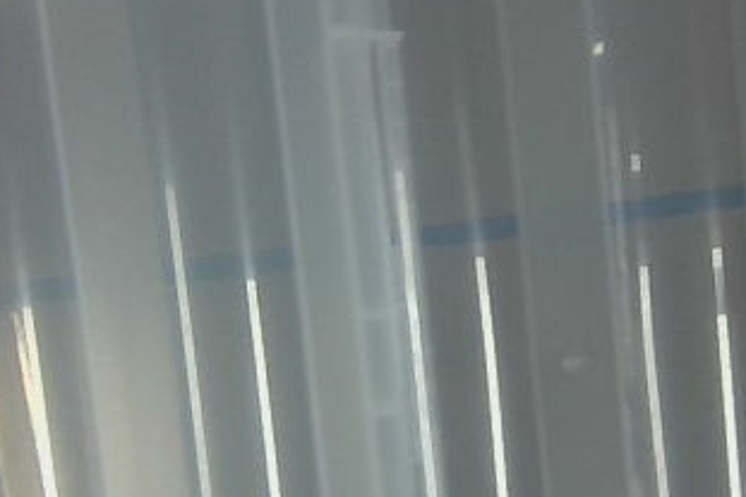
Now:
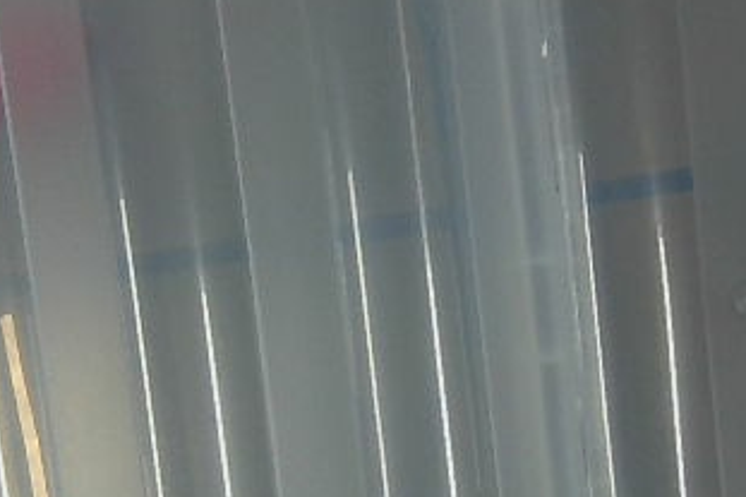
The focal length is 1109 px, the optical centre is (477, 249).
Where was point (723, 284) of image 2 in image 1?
[549, 334]
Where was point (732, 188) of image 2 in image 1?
[558, 239]
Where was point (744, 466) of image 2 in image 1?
out of view
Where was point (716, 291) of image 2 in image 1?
[541, 341]
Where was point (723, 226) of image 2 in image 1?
[549, 277]
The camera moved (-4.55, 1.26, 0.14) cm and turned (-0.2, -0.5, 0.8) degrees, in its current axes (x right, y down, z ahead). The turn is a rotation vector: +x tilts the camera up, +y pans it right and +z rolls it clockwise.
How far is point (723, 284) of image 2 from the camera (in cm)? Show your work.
Match in image 1: (549, 334)
Lens distortion: small
With the camera's turn undone = (549, 334) rotated by (0.2, 0.5, -0.8) degrees = (560, 329)
Shift in x = 560 - 723 = -163 px
Pixels from centre = 560 - 477 = 83 px
Depth = (focal length * move right - pixels from centre * move ahead) / shift = (1109 * (-4.55) - 83 * 0.14) / (-163) = (-5045.95 - 11.62) / (-163) = -5057.57 / (-163) = 31.0 cm
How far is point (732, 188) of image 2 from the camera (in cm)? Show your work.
Match in image 1: (558, 239)
Lens distortion: small
With the camera's turn undone = (558, 239) rotated by (0.2, 0.5, -0.8) degrees = (568, 234)
Shift in x = 568 - 732 = -164 px
Pixels from centre = 568 - 477 = 91 px
Depth = (focal length * move right - pixels from centre * move ahead) / shift = (1109 * (-4.55) - 91 * 0.14) / (-164) = (-5045.95 - 12.74) / (-164) = -5058.69 / (-164) = 30.8 cm
